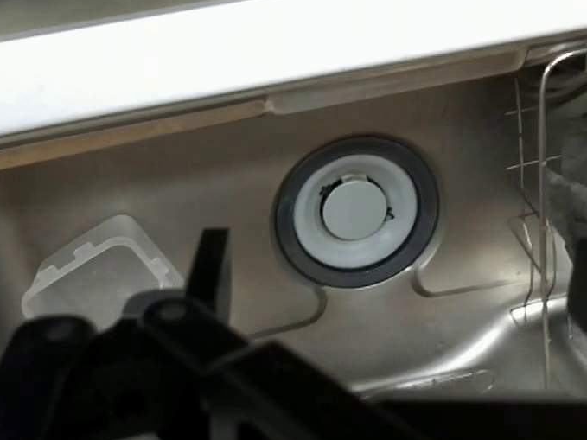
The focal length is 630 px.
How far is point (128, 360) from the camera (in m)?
0.111
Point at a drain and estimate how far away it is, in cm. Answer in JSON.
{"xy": [357, 193], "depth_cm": 71.7}
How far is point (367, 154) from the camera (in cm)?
69.3
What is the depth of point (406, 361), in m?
0.788
